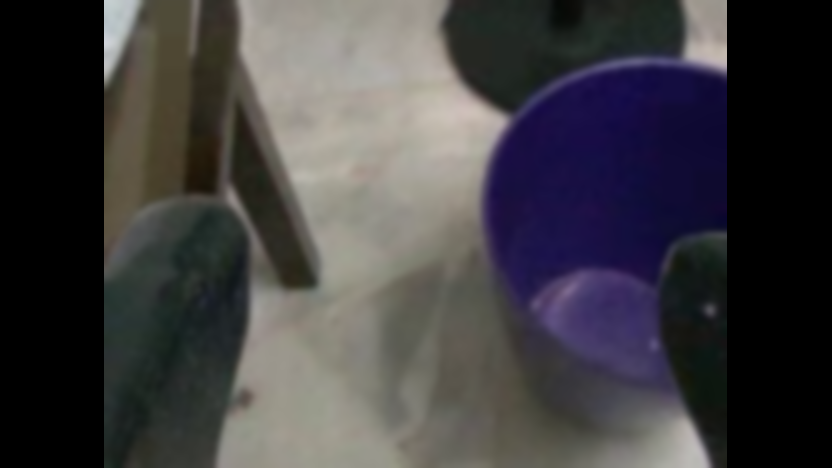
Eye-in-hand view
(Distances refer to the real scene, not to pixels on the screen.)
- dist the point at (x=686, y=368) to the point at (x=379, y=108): 92.0cm
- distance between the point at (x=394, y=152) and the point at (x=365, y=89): 9.4cm
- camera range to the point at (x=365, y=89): 101.1cm
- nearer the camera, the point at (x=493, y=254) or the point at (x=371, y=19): The point at (x=493, y=254)
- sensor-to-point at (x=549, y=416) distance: 84.8cm
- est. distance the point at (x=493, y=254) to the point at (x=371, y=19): 54.7cm
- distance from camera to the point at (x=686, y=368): 9.6cm
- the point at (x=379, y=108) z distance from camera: 99.9cm
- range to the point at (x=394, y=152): 97.4cm
